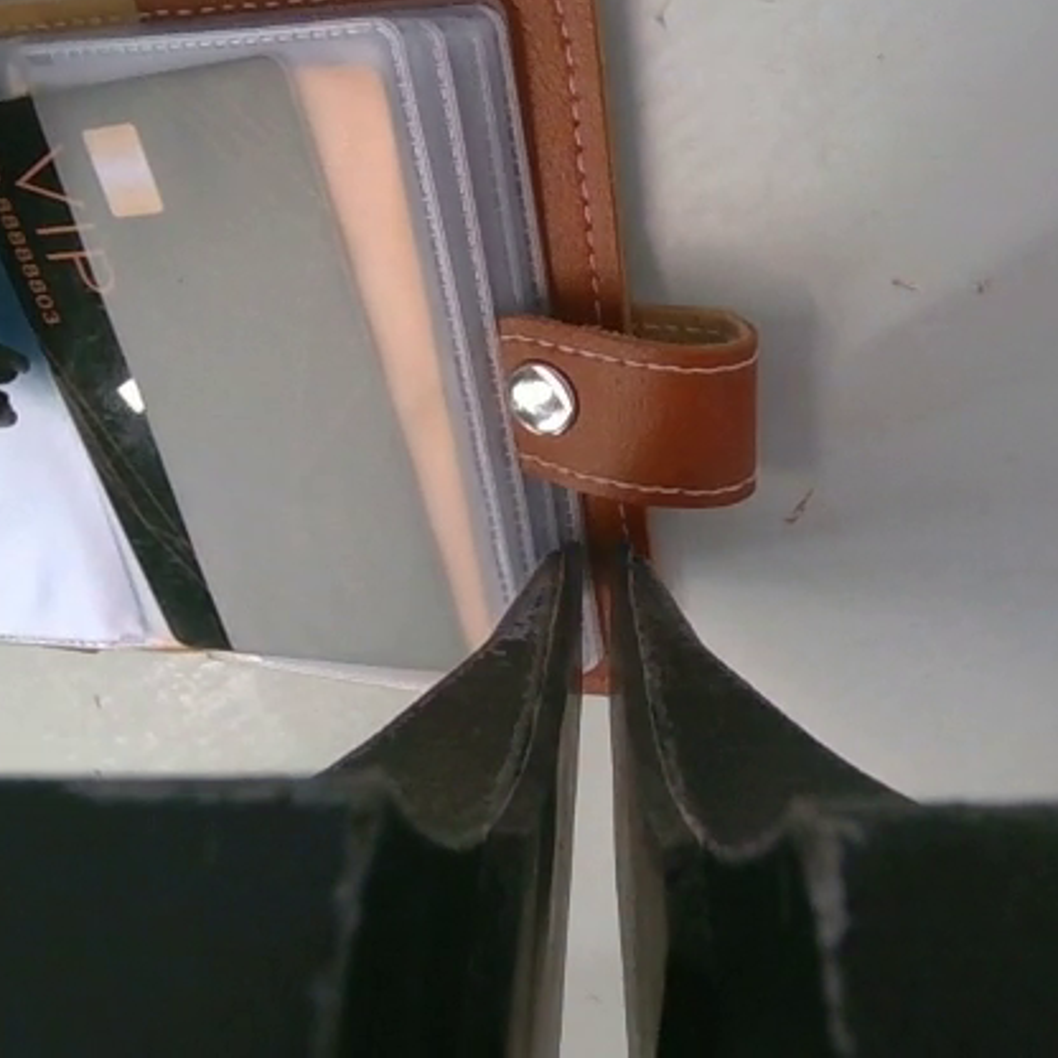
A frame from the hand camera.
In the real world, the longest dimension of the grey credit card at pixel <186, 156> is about 8.3 centimeters.
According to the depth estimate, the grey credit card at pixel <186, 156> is 12.7 centimeters from the camera.
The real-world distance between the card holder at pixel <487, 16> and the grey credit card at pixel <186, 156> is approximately 3.9 centimeters.
